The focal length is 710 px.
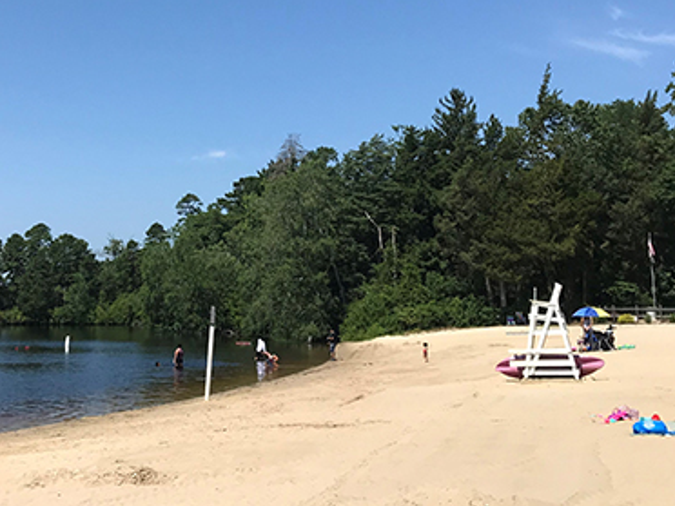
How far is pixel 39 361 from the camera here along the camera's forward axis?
46678 mm

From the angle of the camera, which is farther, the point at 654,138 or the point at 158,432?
the point at 654,138

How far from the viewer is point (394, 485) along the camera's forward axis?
9.36 m

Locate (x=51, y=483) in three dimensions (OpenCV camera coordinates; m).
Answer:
(-4.04, 3.28, 9.62)

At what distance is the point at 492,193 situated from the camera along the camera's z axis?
59391 millimetres

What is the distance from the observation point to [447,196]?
202 feet

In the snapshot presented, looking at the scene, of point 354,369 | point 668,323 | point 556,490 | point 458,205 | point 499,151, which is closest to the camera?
point 556,490

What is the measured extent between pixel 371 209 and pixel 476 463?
60.2 metres

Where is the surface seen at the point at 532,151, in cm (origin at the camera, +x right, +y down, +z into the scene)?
(2017, -1080, 7860)

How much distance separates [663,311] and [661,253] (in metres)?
10.9

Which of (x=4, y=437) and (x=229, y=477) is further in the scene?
(x=4, y=437)

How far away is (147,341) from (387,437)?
2378 inches

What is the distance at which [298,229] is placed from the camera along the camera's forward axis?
6132cm

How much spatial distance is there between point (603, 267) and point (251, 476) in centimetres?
5535

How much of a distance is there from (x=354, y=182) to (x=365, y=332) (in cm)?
2257

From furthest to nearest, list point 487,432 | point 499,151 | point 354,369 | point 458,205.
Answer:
1. point 499,151
2. point 458,205
3. point 354,369
4. point 487,432

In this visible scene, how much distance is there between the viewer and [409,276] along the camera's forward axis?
200 feet

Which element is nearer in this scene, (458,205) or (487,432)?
(487,432)

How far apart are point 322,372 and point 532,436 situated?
21672 mm

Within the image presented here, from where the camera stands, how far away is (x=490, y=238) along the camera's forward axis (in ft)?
181

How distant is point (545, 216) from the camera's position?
54.4m

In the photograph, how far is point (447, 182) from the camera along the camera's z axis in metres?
69.3

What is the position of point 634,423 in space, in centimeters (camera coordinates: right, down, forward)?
(499, 291, 1320)
